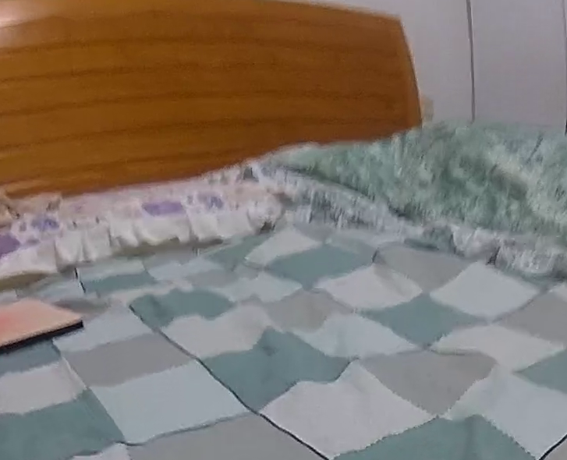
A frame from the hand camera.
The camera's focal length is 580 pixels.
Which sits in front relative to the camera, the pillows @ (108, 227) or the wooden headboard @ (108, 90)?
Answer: The pillows
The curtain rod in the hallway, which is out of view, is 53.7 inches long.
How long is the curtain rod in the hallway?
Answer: 53.7 inches
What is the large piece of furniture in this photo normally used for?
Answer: Sleeping or resting
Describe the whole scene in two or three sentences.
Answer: A bed with a glossy brown wooden headboard stands against a pale wall. It is covered with a patchwork-style spread in green, grey and white, with floral, ruffled fabric near the head end. A flat pinkish-orange object with a dark edge lies at the left.
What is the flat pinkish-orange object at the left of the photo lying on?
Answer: It is lying on the checked bedspread.
